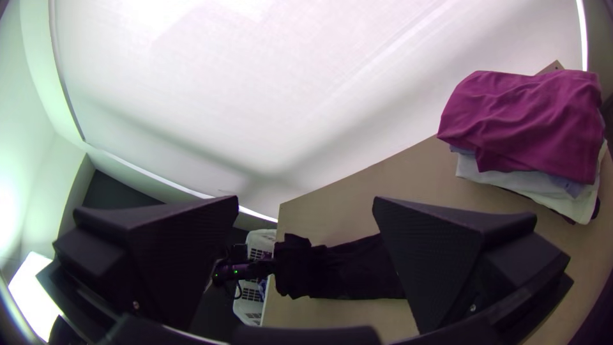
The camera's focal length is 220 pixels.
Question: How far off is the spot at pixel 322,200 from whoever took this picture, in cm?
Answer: 79.7

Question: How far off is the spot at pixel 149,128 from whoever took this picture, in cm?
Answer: 69.7

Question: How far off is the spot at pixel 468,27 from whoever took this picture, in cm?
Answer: 31.7

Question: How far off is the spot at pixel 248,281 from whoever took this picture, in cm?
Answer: 113.3

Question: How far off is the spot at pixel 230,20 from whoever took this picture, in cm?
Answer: 37.4

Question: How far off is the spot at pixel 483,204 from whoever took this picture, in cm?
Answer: 32.9

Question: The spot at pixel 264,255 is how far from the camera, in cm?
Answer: 124.1

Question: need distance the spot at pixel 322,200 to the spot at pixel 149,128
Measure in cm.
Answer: 73.2

